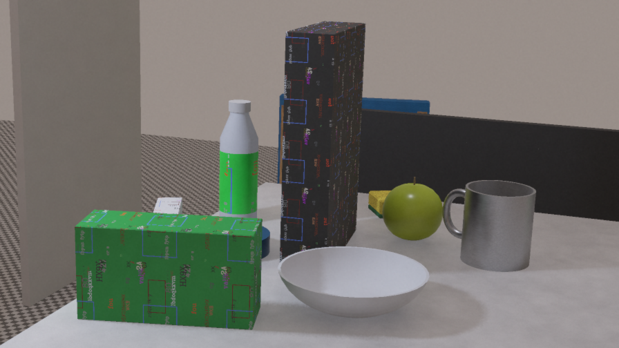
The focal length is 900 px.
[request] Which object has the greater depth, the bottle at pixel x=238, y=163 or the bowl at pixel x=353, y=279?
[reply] The bottle
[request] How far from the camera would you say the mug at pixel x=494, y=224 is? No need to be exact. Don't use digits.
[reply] One thousand seventy-five millimetres
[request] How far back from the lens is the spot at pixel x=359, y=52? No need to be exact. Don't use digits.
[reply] One thousand one hundred forty-three millimetres
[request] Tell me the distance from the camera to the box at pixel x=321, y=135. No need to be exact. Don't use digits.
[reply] One thousand ten millimetres
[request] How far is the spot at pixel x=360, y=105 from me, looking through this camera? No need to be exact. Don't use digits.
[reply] One thousand one hundred eighty-seven millimetres
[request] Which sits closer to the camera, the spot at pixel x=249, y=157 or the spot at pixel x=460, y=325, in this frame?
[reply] The spot at pixel x=460, y=325
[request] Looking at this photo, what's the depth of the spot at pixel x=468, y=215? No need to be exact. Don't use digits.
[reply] One thousand one hundred millimetres
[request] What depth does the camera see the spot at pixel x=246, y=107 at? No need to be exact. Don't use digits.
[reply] One thousand two hundred nineteen millimetres
